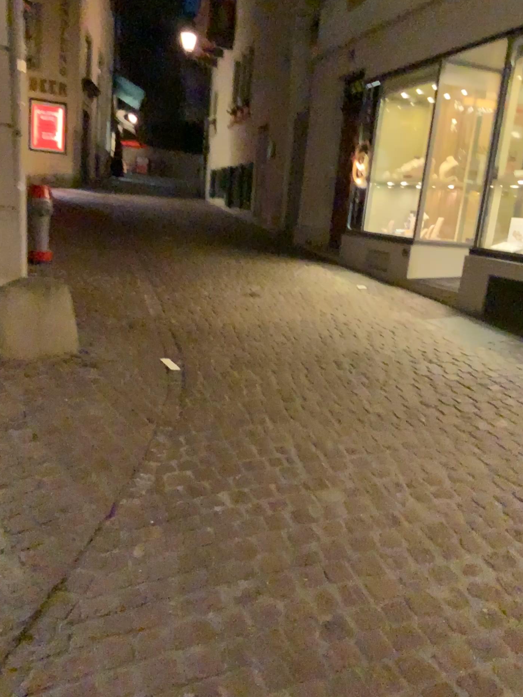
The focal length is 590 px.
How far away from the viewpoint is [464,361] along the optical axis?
4.02 meters

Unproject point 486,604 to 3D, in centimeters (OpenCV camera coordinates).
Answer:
(69, 78, 182)

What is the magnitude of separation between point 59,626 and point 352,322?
3550mm

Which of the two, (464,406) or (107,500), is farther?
(464,406)

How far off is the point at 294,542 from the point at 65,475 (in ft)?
3.33

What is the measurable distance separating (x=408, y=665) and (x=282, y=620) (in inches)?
14.5

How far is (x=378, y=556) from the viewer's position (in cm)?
202

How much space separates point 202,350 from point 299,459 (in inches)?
60.3

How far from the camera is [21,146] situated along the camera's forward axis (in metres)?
3.52

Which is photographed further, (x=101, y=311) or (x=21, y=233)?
(x=101, y=311)

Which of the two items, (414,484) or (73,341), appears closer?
(414,484)

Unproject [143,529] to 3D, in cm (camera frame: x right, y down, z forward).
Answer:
(-43, 66, 219)

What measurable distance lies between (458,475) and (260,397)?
1179mm

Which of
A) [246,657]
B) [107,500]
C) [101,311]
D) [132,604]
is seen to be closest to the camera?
[246,657]

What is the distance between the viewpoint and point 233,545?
2.09m

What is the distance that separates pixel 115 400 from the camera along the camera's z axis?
316 centimetres

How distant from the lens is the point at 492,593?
186 centimetres

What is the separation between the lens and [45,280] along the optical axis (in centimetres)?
373

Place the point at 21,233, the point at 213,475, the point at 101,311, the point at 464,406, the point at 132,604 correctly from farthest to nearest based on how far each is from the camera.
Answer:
the point at 101,311 > the point at 21,233 > the point at 464,406 > the point at 213,475 > the point at 132,604

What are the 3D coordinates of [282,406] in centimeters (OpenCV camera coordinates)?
(12, 31, 322)

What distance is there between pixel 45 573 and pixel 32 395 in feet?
4.39

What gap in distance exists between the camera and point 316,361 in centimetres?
391

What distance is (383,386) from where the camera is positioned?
352cm
